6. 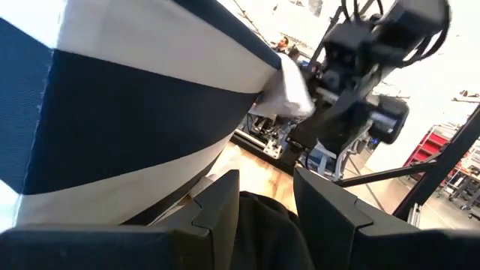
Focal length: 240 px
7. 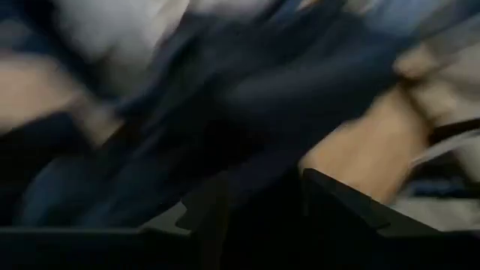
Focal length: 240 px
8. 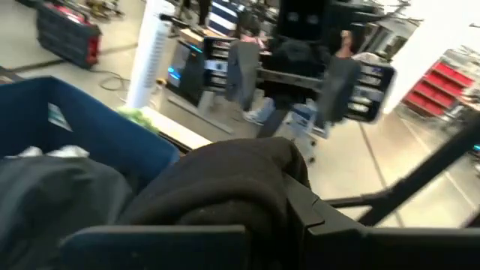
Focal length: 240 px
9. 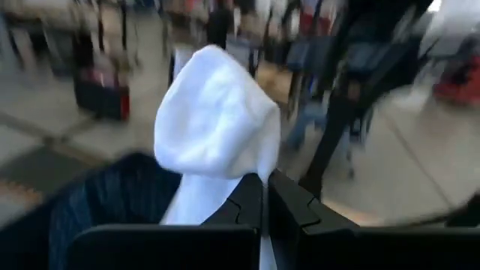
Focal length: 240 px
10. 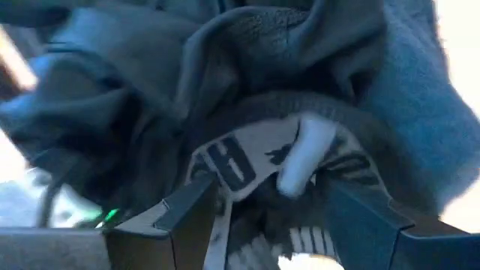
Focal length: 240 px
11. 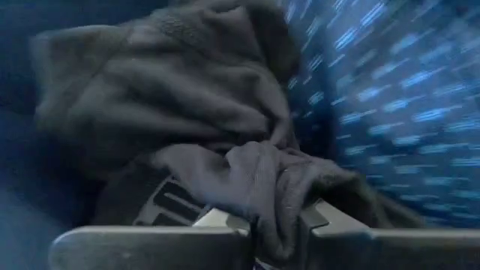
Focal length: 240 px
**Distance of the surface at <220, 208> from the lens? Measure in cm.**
6.9

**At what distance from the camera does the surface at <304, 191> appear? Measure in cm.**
7.5

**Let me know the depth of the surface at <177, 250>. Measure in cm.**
3.5

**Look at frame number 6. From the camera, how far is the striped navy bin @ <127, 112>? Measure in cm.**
11.5

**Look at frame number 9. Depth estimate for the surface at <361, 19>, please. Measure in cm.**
24.4

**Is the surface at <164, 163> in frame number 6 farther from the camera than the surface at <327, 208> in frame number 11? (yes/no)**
Yes

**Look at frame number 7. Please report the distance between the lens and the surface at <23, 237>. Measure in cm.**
3.5

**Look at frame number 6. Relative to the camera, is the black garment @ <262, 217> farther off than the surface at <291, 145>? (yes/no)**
No

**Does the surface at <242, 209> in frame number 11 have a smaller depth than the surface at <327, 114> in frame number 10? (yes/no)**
Yes

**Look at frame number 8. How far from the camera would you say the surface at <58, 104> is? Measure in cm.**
35.8

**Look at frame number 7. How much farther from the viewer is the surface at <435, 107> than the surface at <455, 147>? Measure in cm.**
10.1

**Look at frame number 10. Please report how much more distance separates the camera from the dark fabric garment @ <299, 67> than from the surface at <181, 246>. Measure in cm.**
3.1

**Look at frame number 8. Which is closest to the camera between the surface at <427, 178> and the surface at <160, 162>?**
surface at <160, 162>

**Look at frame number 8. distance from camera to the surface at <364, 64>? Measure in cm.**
20.0

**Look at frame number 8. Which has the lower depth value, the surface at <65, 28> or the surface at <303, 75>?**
surface at <303, 75>

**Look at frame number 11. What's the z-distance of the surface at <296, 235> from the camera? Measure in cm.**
6.8

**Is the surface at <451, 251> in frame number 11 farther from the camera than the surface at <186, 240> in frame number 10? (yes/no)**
No

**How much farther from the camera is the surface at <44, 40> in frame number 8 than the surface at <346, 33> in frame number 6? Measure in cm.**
213.1

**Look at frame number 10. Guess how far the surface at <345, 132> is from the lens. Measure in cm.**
9.3

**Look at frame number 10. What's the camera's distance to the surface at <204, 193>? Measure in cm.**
8.2

